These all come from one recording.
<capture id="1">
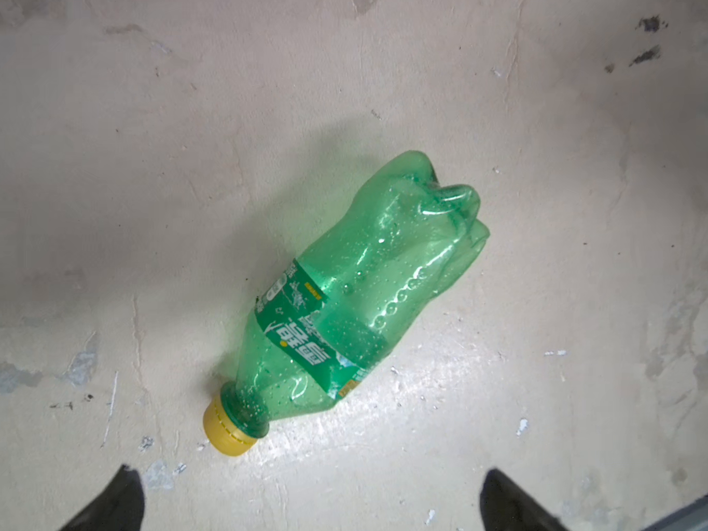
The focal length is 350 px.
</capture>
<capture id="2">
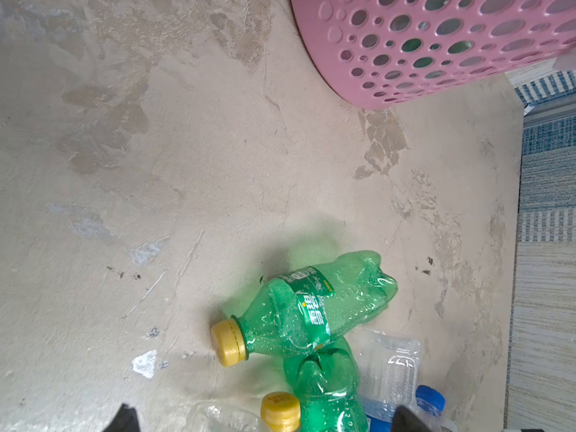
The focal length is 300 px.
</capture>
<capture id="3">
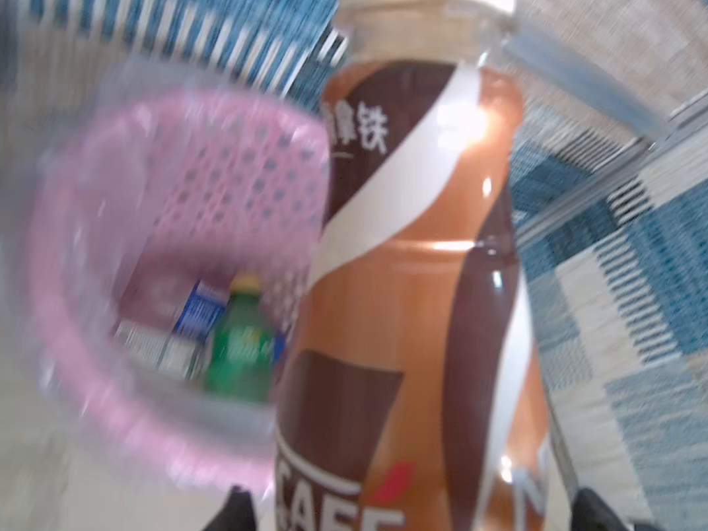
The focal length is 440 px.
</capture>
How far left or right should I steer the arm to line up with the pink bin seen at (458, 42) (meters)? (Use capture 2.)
Right: 0.145 m
